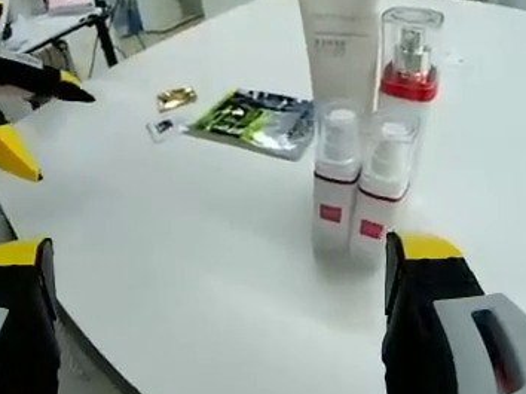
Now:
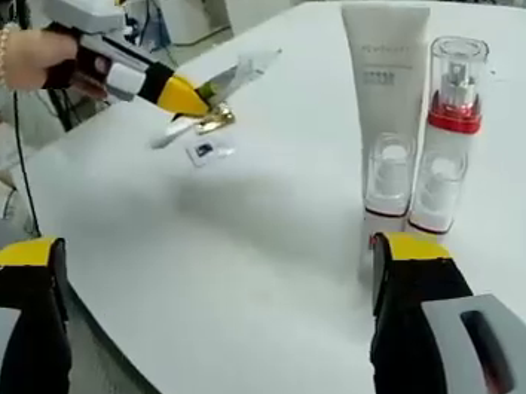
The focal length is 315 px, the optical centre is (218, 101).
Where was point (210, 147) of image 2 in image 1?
[170, 124]
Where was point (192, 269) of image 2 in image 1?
[148, 241]
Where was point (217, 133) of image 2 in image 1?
[178, 110]
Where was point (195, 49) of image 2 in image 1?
[164, 36]
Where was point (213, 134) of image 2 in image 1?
[174, 111]
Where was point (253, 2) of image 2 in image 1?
out of view
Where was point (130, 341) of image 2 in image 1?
[86, 312]
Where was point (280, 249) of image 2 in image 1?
[236, 221]
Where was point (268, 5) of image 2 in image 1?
out of view
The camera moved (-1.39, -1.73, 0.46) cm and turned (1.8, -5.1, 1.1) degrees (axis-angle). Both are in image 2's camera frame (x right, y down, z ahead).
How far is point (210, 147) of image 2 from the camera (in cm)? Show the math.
In image 1: (170, 124)
Lens distortion: small
With the camera's turn undone = (170, 124) rotated by (-1.8, 5.1, -1.1) degrees = (199, 134)
Parallax in y = 134 - 147 = -13 px
Pixels from centre = 134 - 101 = 33 px
Depth = (focal length * move down - pixels from centre * move ahead) / parallax = (315 * (-1.73) - 33 * 0.46) / (-13) = (-544.95 - 15.18) / (-13) = -560.13 / (-13) = 43.1 cm
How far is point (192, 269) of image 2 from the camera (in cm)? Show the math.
In image 1: (148, 241)
Lens distortion: too large to triangulate
Depth by eye ~ 25.9 cm
